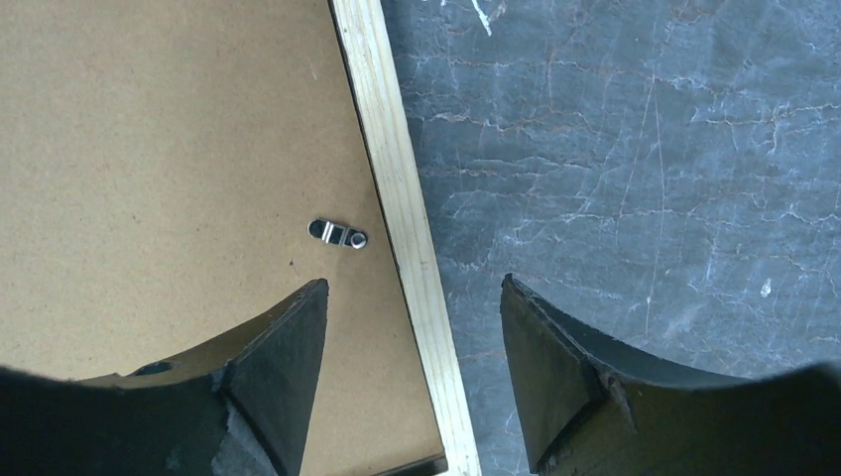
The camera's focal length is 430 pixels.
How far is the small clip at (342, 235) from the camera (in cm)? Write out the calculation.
Actual size ≈ 2.3 cm
Endpoints: (308, 226), (366, 243)
Apparent size = √((366 - 308)² + (243 - 226)²) = 60 px
Depth = focal length × actual size / apparent size = 430 × 2.3 / 60 = 16.5 cm
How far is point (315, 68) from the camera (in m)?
0.145
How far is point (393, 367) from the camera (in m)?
0.187
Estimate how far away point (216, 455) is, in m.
0.067
